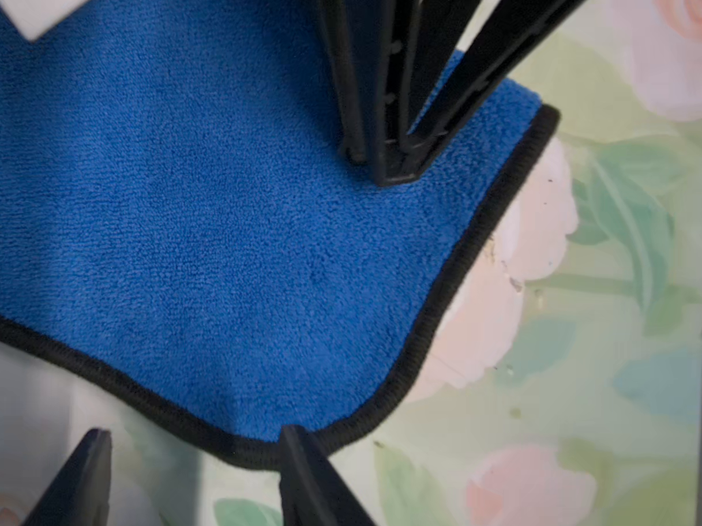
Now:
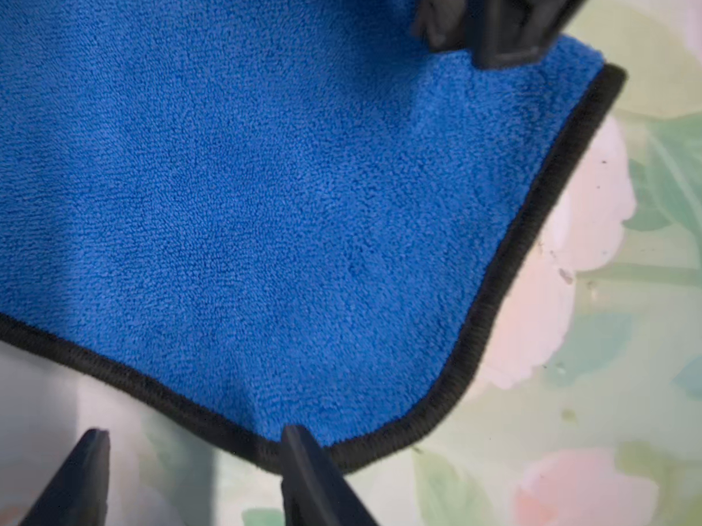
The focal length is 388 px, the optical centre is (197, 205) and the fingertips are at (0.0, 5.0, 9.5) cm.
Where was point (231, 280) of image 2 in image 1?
[200, 283]
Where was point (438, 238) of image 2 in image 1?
[391, 253]
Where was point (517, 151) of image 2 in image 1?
[463, 179]
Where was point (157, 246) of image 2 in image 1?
[132, 248]
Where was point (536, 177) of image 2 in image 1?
[480, 204]
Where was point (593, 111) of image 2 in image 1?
[533, 147]
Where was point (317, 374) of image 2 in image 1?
[276, 374]
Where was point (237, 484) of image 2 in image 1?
[208, 476]
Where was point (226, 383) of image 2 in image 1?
[192, 379]
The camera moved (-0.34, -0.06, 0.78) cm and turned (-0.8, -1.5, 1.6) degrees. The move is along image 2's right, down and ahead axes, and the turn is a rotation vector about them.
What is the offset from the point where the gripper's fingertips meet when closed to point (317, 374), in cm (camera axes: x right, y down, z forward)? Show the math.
In image 1: (276, 374)
Lens distortion: small, but non-square pixels can throw off triangulation
Depth ≈ 12.1 cm
Right of the camera ≈ 3.8 cm
Down from the camera ≈ 4.9 cm
From the fingertips = (right, down, depth) − fingertips = (3.8, 4.9, 12.1) − (0.0, 5.0, 9.5) = (3.8, -0.1, 2.6) cm
Is that point where the fingertips would close? no
